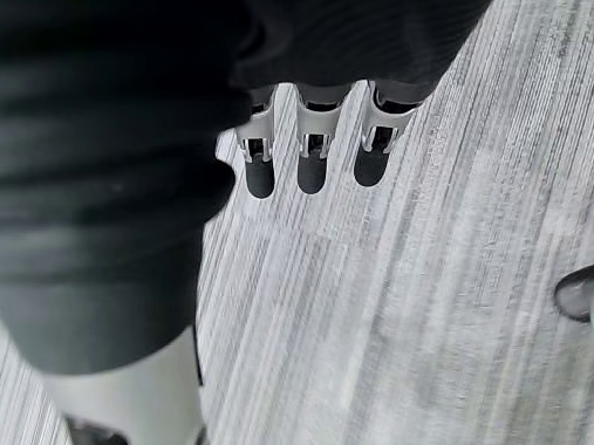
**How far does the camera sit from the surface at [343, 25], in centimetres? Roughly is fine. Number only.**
7

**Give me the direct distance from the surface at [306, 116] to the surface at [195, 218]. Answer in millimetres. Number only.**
102

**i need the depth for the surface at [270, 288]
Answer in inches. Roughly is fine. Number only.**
26

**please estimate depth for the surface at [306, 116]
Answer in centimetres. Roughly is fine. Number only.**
15

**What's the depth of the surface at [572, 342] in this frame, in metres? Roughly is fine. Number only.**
0.49

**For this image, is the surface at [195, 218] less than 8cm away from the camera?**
yes

